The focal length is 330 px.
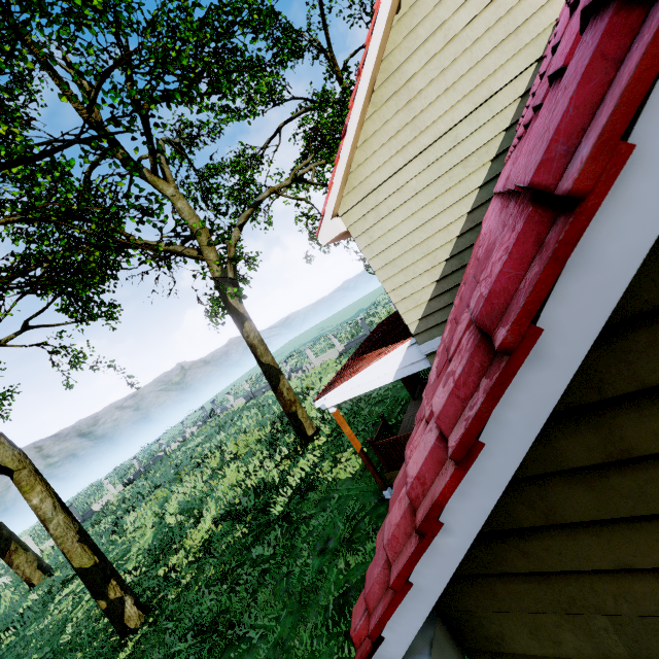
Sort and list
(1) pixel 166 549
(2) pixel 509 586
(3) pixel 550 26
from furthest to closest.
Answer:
(1) pixel 166 549
(3) pixel 550 26
(2) pixel 509 586

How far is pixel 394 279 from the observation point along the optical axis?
21.0 feet

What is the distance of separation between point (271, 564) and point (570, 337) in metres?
10.4

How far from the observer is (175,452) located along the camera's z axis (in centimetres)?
3347

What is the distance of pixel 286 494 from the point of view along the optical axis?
11.5 meters

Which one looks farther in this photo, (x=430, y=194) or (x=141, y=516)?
(x=141, y=516)

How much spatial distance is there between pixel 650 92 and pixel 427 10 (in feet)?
19.4

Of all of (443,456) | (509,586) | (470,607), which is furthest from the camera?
(470,607)

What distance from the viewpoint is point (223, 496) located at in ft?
46.1

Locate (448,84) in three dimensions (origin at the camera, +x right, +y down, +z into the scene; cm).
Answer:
(180, -371, 500)

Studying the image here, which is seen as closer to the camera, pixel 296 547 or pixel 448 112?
pixel 448 112

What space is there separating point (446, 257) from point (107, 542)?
81.3 ft

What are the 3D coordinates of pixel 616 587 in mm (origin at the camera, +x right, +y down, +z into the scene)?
(1205, 1084, 1385)

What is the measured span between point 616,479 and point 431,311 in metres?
5.23

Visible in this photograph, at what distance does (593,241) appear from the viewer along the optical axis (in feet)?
2.56

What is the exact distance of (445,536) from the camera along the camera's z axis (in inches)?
50.2

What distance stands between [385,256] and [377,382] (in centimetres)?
282

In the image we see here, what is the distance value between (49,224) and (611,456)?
29846 mm

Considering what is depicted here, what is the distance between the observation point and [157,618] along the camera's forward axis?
9.55 metres

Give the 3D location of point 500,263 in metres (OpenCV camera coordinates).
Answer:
(0.53, -0.20, 1.02)

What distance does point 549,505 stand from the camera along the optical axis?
137cm

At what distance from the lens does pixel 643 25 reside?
69 cm
